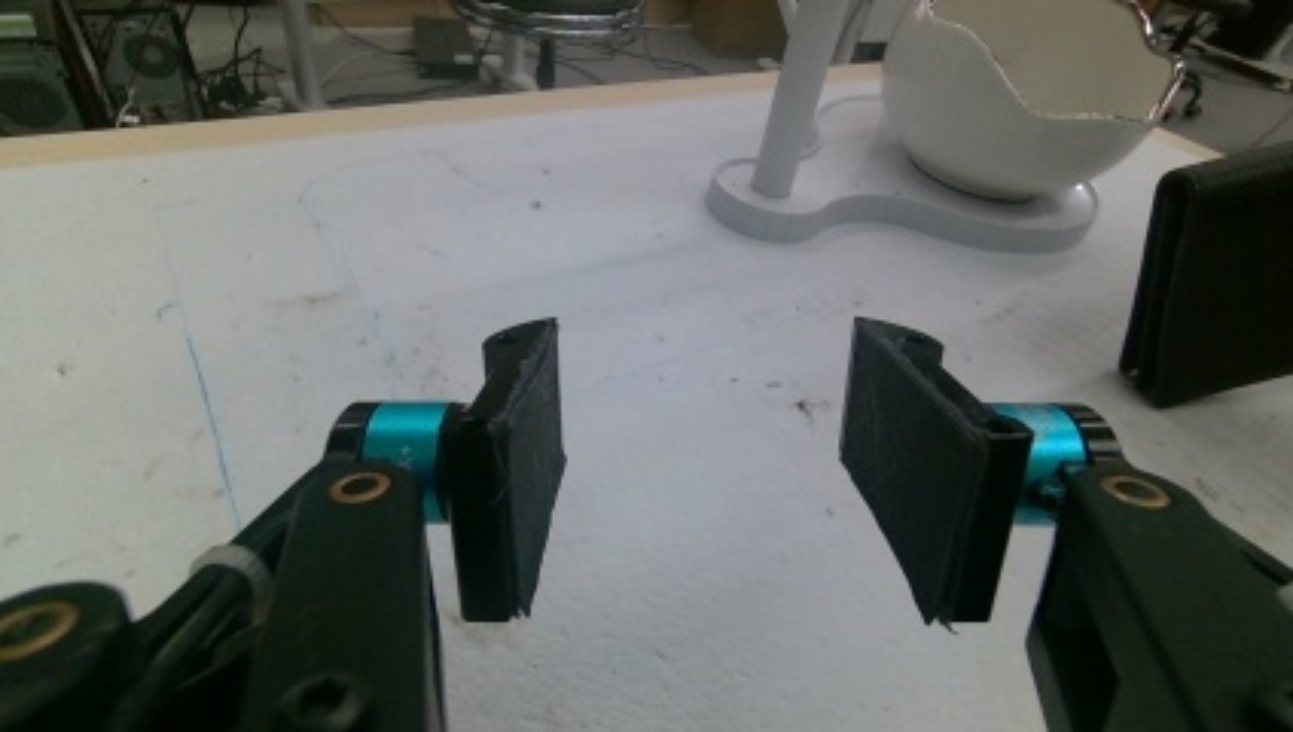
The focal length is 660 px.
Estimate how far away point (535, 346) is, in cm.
9.9
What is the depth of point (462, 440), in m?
0.077
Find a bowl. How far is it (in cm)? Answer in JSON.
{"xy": [1020, 117], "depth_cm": 29.9}
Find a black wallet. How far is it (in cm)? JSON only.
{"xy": [1221, 276], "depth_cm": 24.1}
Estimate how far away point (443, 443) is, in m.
0.078
